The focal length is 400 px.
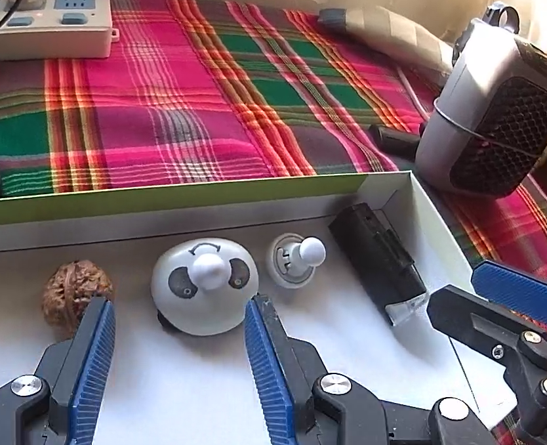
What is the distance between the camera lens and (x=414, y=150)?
0.314m

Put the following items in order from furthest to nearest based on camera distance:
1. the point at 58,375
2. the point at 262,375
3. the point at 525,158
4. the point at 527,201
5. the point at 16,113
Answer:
the point at 527,201
the point at 525,158
the point at 16,113
the point at 262,375
the point at 58,375

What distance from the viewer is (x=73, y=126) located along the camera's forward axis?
8.23 inches

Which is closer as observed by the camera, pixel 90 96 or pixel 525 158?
pixel 90 96

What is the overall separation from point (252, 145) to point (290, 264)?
10.1 centimetres

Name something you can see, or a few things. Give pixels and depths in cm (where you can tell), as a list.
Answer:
- panda-faced dome [204, 294]: 15.7 cm
- walnut [78, 297]

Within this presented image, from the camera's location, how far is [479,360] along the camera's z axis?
0.672 feet

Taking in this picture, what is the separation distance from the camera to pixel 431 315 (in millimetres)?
155

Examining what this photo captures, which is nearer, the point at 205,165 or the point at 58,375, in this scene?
the point at 58,375

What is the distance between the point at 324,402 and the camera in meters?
0.079

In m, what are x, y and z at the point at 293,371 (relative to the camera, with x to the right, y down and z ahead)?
(0.006, 0.033, 0.088)

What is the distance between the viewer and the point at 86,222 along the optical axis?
0.156m

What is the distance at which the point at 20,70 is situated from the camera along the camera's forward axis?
8.83 inches

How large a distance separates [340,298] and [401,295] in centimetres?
3.1

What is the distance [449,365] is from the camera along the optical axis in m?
0.203

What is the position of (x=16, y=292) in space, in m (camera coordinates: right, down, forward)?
(-0.104, 0.031, 0.140)

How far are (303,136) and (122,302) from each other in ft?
0.567

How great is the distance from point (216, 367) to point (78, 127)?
0.155 meters
